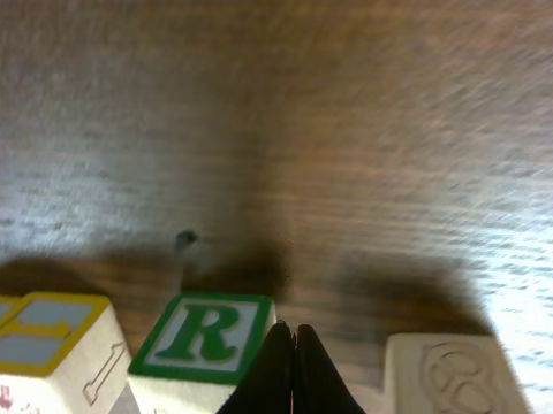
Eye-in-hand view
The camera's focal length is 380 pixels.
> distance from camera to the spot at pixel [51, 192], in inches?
4.0 inches
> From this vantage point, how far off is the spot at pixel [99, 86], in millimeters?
86 millimeters
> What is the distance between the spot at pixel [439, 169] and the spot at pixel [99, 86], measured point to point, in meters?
0.078 meters
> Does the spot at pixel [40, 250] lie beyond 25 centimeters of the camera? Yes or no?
no
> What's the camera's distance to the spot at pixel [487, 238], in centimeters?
8.5 centimeters
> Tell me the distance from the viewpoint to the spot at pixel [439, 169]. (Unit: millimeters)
80 millimeters
